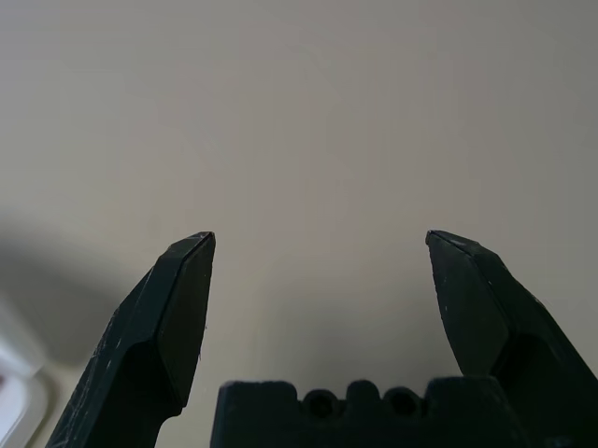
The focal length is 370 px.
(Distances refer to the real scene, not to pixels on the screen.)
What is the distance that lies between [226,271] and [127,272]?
59mm

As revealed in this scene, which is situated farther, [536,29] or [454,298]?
[536,29]

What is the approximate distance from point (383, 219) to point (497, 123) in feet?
0.397

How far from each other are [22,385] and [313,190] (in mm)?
190

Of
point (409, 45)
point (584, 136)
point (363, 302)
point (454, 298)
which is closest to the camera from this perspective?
point (454, 298)

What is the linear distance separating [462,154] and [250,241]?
0.156 metres

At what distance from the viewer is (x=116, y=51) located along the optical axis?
0.301m

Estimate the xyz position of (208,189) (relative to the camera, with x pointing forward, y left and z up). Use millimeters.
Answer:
(241, 55, 22)

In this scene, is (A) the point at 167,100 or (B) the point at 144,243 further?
(A) the point at 167,100

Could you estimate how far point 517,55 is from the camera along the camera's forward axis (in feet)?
0.980

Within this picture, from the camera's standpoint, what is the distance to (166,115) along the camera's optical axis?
0.269 meters

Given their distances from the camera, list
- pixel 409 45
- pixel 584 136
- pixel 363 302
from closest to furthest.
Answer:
pixel 363 302, pixel 584 136, pixel 409 45

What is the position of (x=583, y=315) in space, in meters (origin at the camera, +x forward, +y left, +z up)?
(0.201, -0.160, -0.051)

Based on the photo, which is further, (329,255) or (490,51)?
(490,51)

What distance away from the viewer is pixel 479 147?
0.255 meters

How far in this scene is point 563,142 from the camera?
257 mm

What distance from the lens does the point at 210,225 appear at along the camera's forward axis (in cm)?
23.0

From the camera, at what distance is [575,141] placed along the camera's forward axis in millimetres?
258

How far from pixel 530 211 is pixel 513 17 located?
0.201 meters

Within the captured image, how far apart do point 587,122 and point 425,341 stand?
0.209 meters

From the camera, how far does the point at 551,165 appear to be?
24.8 centimetres

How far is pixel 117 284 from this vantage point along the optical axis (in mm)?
215

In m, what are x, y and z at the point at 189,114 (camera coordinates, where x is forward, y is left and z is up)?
(0.270, 0.076, 0.080)
